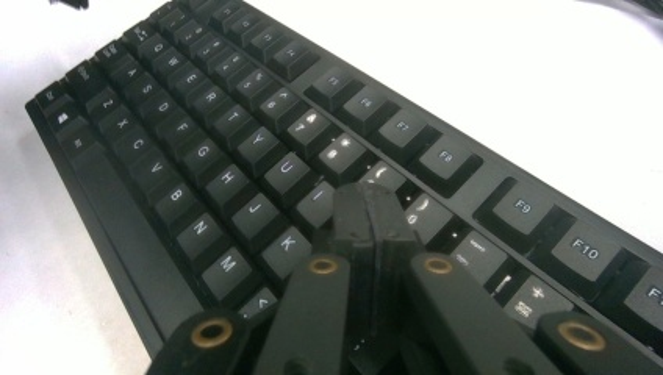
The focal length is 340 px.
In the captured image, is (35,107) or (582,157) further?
(35,107)

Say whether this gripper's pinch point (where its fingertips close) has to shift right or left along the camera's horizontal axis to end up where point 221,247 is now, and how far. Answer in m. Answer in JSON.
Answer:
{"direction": "left", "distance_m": 0.047}

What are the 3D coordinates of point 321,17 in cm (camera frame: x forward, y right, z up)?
(19.3, -0.5, 9.8)

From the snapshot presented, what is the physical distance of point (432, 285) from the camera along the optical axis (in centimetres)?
6.3

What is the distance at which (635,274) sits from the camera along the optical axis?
87 mm

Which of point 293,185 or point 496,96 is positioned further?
point 496,96

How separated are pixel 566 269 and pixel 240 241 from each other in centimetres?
10.0

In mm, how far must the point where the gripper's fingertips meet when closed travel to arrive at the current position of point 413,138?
34

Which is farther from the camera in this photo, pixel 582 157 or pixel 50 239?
pixel 50 239

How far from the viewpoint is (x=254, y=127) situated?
14.2 centimetres

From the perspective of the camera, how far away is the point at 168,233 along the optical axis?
0.126 m

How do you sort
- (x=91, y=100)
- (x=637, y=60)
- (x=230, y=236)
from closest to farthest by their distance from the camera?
(x=230, y=236) < (x=637, y=60) < (x=91, y=100)

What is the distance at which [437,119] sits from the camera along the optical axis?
0.404 ft

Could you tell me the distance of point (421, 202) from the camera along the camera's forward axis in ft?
0.353

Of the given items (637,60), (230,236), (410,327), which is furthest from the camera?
(637,60)

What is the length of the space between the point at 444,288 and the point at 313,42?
0.434ft

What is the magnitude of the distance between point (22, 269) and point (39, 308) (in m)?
0.025

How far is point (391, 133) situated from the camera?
12.2cm

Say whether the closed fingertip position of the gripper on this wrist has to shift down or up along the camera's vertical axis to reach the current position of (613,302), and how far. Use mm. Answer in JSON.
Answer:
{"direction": "down", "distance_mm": 21}

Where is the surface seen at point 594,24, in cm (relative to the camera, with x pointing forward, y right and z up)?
(15.5, 12.2, 7.6)

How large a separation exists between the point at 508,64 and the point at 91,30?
265 millimetres

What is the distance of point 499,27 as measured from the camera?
0.542 feet

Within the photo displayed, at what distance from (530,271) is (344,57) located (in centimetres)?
13.1

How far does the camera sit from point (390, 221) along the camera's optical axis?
80mm

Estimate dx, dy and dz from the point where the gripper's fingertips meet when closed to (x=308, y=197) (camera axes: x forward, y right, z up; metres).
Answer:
(0.005, -0.016, 0.005)

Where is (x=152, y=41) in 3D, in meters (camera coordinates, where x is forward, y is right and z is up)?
(0.183, -0.097, 0.080)
